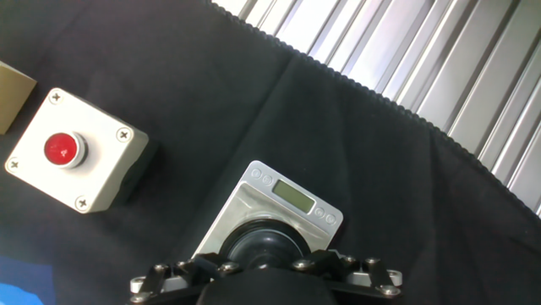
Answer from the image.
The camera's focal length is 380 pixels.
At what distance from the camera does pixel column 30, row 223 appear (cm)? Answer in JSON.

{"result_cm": 36.4}

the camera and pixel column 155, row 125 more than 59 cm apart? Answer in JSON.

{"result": false}

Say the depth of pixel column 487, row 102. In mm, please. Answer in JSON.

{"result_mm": 399}

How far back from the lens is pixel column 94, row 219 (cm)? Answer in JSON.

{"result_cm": 36.8}

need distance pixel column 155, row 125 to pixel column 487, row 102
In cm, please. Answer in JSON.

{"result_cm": 34.1}

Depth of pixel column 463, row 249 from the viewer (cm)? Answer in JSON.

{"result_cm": 38.0}

